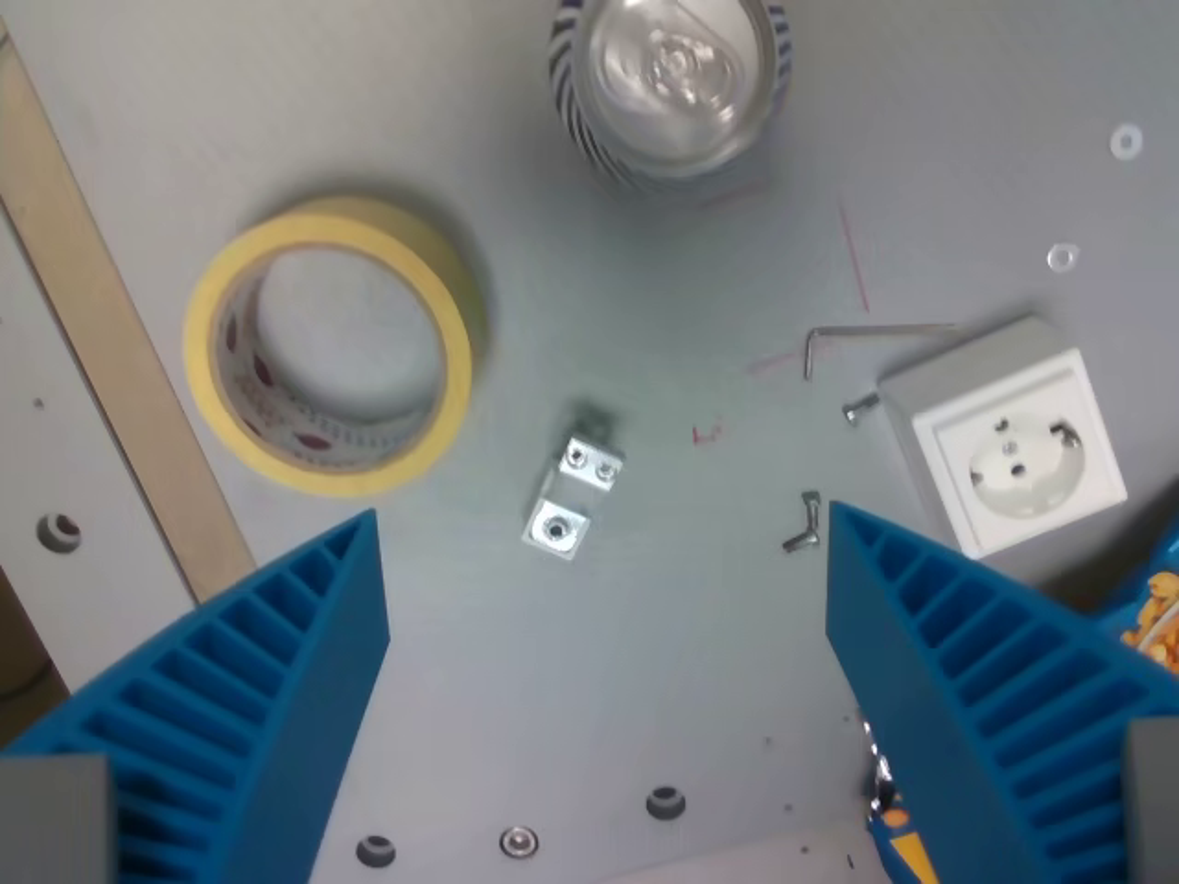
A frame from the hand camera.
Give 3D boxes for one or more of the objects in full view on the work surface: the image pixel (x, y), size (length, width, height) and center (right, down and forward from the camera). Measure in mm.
- white power socket: [1003, 433], [64, 64, 51], [149, -3, 413] mm
- yellow masking tape roll: [279, 435], [99, 96, 52], [-88, -38, 405] mm
- small metal bracket: [584, 472], [50, 23, 32], [-7, 19, 434] mm

